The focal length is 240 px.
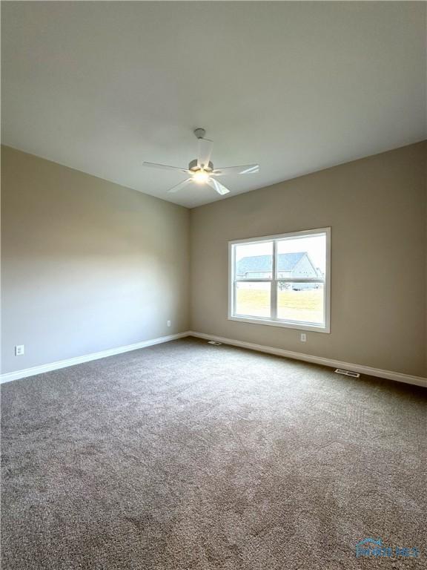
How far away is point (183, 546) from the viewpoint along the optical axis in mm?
1148

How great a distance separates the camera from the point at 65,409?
7.86 ft

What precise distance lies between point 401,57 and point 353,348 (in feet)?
10.3

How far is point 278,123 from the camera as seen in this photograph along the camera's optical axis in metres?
2.56

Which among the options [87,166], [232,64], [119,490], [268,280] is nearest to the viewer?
[119,490]

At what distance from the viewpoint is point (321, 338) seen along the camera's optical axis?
12.1ft

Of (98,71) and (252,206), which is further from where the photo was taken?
(252,206)

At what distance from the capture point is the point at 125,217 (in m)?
4.28

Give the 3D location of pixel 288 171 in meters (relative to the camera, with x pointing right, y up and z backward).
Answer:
(1.17, 1.76, -3.70)

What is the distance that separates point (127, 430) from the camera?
2.06 m

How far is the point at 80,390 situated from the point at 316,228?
3.94 meters

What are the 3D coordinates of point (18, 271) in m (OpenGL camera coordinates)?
(-2.56, 0.18, -3.12)

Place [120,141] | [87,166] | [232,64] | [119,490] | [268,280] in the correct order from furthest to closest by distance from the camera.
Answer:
[268,280] → [87,166] → [120,141] → [232,64] → [119,490]

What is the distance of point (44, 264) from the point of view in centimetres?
334

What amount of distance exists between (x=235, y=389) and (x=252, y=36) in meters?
3.21

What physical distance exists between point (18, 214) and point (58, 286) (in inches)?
41.9

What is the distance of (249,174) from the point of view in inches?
148

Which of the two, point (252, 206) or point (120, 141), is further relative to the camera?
point (252, 206)

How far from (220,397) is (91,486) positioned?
1433mm

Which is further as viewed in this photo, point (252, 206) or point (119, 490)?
point (252, 206)

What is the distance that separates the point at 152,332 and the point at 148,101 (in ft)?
12.3

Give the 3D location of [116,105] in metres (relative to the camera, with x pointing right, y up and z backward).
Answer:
(-0.93, 1.72, -2.28)

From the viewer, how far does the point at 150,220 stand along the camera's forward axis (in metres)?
4.68
